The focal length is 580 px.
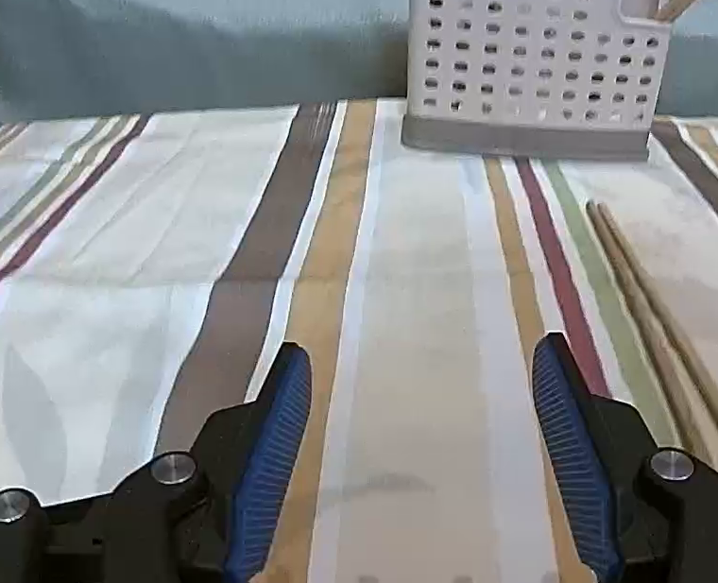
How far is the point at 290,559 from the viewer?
17.1 centimetres

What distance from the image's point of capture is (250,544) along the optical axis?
0.256 feet

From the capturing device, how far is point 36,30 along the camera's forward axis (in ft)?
1.710

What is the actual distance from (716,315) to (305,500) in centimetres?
21.1

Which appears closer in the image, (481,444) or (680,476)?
(680,476)

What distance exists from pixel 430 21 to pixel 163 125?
0.757 ft

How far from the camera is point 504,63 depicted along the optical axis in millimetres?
349

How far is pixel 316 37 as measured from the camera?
1.619ft

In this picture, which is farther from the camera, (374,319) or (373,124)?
(373,124)

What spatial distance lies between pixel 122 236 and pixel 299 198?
10.9cm

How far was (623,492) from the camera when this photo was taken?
7.4 centimetres

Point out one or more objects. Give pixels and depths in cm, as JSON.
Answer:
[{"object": "striped counter", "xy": [82, 296], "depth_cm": 26.9}, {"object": "holder", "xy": [531, 60], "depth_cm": 34.4}]

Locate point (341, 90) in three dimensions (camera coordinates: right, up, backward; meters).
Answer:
(-0.019, 0.188, -0.522)

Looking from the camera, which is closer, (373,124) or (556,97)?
(556,97)

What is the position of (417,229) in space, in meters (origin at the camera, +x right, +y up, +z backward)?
(0.032, 0.034, -0.317)

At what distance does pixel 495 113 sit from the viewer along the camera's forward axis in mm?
372

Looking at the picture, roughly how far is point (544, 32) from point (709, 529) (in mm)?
345

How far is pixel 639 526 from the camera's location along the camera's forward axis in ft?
0.225
